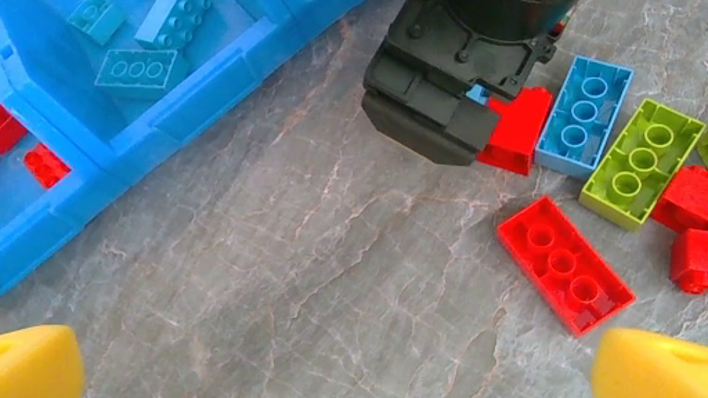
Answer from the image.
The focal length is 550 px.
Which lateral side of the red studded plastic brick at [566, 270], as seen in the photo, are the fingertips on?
left
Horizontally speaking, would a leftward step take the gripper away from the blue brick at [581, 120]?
yes
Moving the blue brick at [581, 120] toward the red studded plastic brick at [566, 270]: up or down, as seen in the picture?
down
